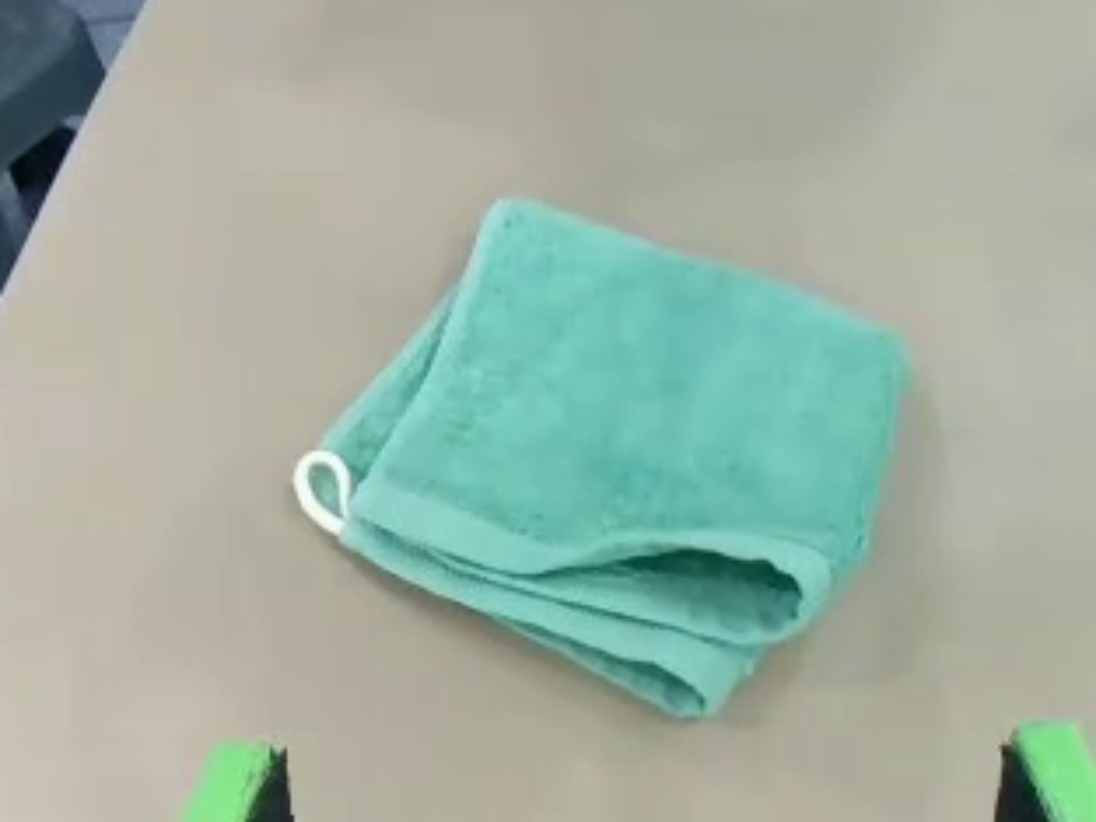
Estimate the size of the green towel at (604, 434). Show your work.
Real span ~ 19.4 cm
Endpoints: (415, 340), (860, 562)
Apparent span = sqrt((860 - 415)**2 + (562 - 340)**2) = 497 px
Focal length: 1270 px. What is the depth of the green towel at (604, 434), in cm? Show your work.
Depth = focal length * real span / apparent span = 1270 * 19.4 / 497 = 49.6 cm
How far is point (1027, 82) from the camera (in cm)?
64.5
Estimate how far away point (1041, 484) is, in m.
0.490
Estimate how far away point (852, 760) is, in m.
0.415
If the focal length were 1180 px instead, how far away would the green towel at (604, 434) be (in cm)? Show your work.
Depth = focal length * real span / apparent span = 1180 * 19.4 / 497 = 46.1 cm
